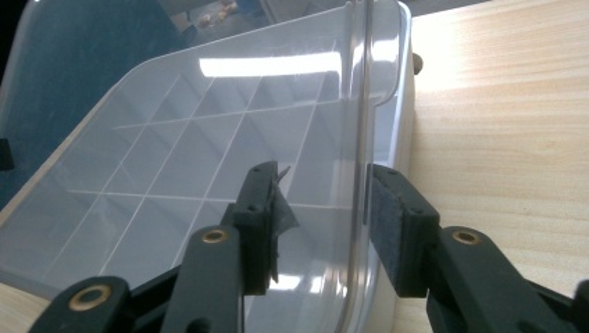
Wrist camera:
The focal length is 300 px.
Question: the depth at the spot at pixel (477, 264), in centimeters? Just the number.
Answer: 6.1

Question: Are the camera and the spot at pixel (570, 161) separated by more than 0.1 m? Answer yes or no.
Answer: yes

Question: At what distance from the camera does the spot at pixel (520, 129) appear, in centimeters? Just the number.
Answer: 20.0

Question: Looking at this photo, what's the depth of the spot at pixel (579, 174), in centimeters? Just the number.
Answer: 17.1

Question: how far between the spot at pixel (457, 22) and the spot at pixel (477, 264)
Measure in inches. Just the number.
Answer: 11.6

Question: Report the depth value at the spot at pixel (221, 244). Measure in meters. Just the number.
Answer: 0.068

